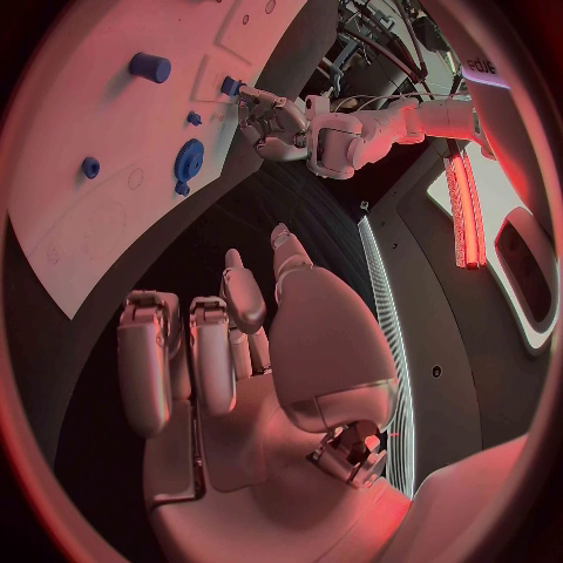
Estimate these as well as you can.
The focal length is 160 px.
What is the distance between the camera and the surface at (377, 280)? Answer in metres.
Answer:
1.754
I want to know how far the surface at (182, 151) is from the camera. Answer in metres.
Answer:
0.185
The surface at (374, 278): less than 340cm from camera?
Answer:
Yes
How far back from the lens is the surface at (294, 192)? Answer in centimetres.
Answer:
153.3
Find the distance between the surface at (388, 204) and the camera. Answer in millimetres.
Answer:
2037
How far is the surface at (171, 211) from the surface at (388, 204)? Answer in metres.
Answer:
2.794
